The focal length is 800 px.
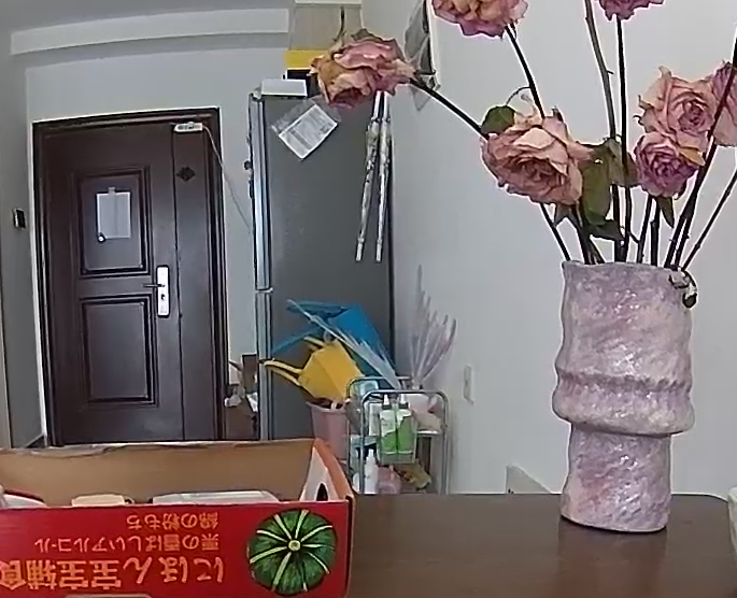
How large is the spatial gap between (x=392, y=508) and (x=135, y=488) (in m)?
0.248

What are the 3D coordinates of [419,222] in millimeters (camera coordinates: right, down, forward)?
(180, -273, 2810)

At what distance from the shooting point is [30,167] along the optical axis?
188.29 inches

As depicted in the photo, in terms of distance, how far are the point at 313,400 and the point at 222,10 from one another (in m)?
2.782

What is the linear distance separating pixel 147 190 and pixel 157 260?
0.455 m

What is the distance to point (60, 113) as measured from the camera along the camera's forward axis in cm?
479.9

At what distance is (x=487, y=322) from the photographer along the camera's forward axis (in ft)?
6.470

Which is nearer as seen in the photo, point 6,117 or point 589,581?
point 589,581

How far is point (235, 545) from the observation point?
496mm

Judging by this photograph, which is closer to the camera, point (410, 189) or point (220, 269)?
point (410, 189)

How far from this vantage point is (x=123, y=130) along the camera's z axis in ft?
15.979

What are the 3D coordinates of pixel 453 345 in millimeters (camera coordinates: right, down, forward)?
(243, 127, 2304)

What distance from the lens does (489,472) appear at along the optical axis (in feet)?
6.251

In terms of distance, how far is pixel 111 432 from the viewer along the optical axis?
4861mm

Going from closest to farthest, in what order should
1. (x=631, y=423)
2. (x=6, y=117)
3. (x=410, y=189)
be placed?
(x=631, y=423), (x=410, y=189), (x=6, y=117)

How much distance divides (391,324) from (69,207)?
2.546m

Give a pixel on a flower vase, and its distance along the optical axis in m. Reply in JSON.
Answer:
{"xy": [623, 398], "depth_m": 0.688}

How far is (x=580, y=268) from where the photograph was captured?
72.1 centimetres
